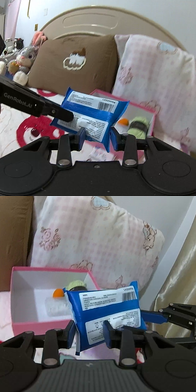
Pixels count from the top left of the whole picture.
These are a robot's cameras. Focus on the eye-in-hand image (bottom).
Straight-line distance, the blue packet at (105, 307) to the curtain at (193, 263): 72 centimetres.
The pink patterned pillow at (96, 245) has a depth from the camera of 47 centimetres.
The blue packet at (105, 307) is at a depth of 17 centimetres.
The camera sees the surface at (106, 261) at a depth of 53 centimetres.
